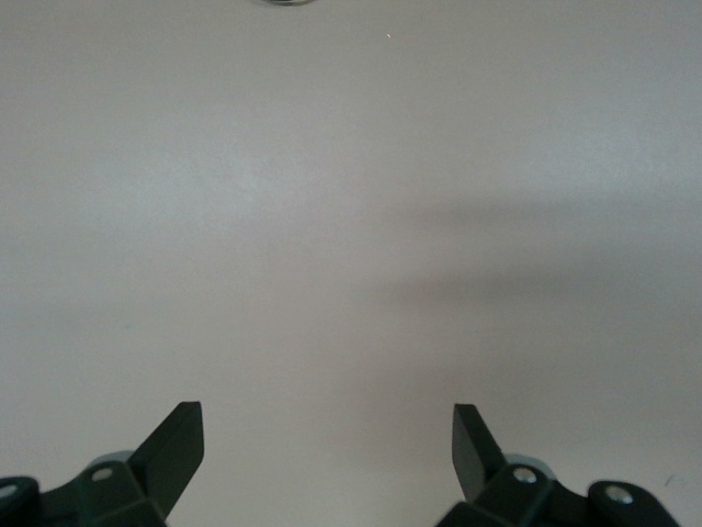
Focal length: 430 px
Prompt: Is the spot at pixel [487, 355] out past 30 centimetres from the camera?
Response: Yes

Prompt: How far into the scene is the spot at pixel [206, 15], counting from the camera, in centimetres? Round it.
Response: 51 centimetres

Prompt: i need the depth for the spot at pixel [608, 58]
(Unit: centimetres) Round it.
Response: 49 centimetres

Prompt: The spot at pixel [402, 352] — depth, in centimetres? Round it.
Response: 56 centimetres

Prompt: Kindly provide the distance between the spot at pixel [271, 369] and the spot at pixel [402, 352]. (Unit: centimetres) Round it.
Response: 18 centimetres

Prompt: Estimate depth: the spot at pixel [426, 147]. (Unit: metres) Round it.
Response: 0.51 metres

